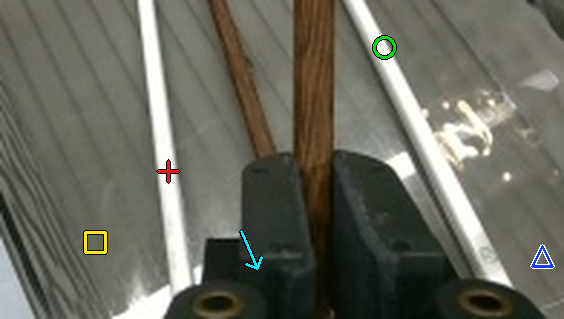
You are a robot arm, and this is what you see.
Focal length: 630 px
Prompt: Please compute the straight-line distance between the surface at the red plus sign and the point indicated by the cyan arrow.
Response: ~12.6cm

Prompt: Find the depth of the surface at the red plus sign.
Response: ~19.7cm

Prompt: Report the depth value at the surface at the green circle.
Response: ~21.7cm

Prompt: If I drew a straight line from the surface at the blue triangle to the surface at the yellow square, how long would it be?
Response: ~13.8cm

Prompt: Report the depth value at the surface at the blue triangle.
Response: ~19.6cm

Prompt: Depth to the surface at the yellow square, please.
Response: ~19.0cm

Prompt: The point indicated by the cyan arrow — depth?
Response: ~7.6cm

